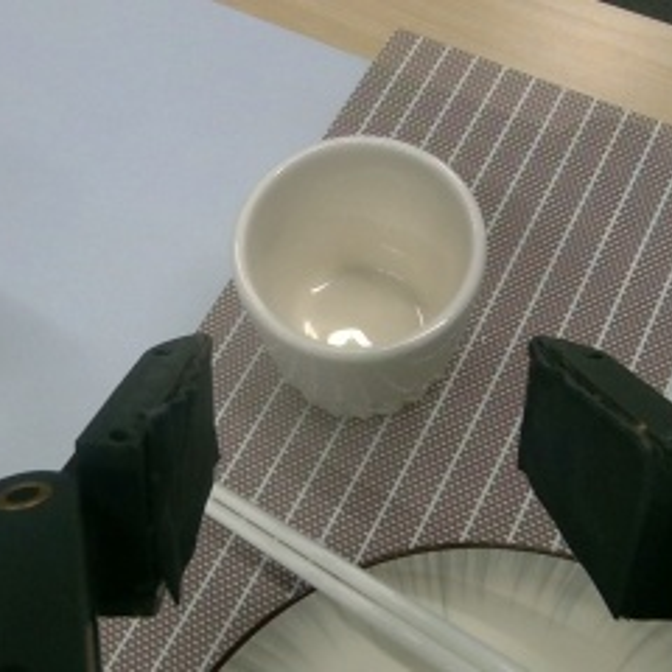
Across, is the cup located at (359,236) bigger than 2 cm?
yes
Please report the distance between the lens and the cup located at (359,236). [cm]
roughly 20.1 cm
